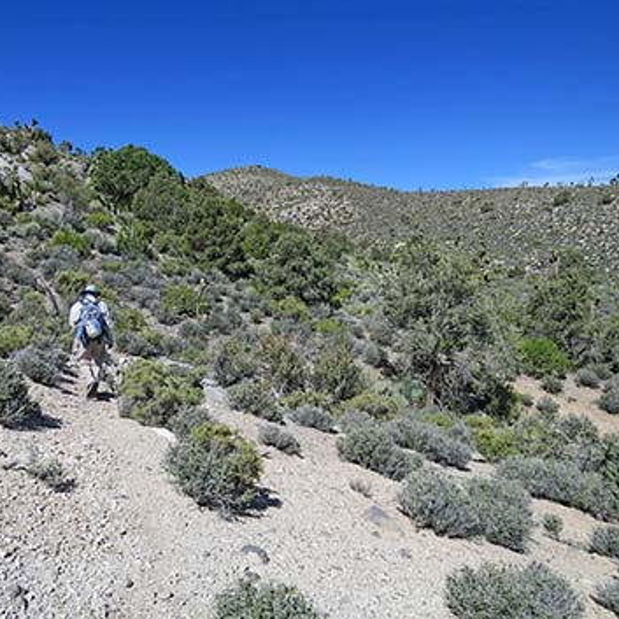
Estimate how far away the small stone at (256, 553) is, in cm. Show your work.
Opposite edges: (243, 545), (270, 560)
True size: about 30.8 cm
Size in pixels = sqrt((270 - 243)^2 + (560 - 545)^2) = 31 px
Focal length: about 540 px
Depth = focal length * true size / size in pixels = 540 * 30.8 / 31 = 536.5 cm
